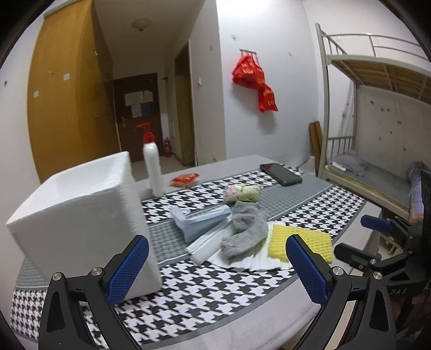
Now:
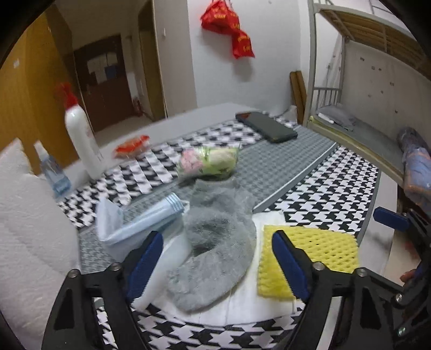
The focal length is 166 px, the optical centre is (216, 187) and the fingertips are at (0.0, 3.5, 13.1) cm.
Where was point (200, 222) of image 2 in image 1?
[240, 217]
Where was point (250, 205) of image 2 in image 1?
[266, 217]
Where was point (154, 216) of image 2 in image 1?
[215, 213]
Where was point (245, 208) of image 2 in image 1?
[263, 217]
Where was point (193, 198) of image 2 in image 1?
[234, 210]
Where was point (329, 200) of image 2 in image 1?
[317, 218]
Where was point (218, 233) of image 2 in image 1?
[248, 224]
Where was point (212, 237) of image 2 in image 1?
[245, 226]
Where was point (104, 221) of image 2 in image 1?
[182, 214]
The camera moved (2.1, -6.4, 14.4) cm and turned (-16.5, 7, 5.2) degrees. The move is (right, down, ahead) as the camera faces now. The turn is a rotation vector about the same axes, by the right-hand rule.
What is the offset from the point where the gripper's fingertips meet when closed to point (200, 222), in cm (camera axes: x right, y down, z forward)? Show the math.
In image 1: (240, 217)
Lens distortion: small
Without the rotation = (240, 217) rotated by (16.5, -7, -5.2) degrees = (220, 167)
Parallax in y = 167 - 222 = -55 px
Pixels from centre = 167 - 187 = -20 px
Depth = (focal length * move down - pixels from centre * move ahead) / parallax = (166 * (-6.4) - (-20) * 14.4) / (-55) = (-1062.4 - (-288)) / (-55) = -774.4 / (-55) = 14.1 cm
Right of the camera = (x - centre x) * depth / focal length = (200 - 216) * 14.1 / 166 = -1.4 cm
Down from the camera = (y - centre y) * depth / focal length = (222 - 187) * 14.1 / 166 = 3.0 cm
Offset = (right, down, depth) - fingertips = (-1.4, 3.0, 14.1) - (0.0, 3.5, 13.1) = (-1.4, -0.5, 1.0) cm
Would closing now pinch that exact spot? maybe
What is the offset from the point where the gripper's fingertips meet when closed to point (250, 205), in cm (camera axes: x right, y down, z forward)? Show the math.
In image 1: (266, 217)
Lens distortion: small
Without the rotation = (266, 217) rotated by (16.5, -7, -5.2) degrees = (244, 165)
Parallax in y = 165 - 205 = -40 px
Pixels from centre = 165 - 187 = -22 px
Depth = (focal length * move down - pixels from centre * move ahead) / parallax = (166 * (-6.4) - (-22) * 14.4) / (-40) = (-1062.4 - (-316.8)) / (-40) = -745.6 / (-40) = 18.6 cm
Right of the camera = (x - centre x) * depth / focal length = (250 - 216) * 18.6 / 166 = 3.8 cm
Down from the camera = (y - centre y) * depth / focal length = (205 - 187) * 18.6 / 166 = 2.0 cm
Offset = (right, down, depth) - fingertips = (3.8, 2.0, 18.6) - (0.0, 3.5, 13.1) = (3.8, -1.5, 5.5) cm
Would closing now pinch that exact spot? no
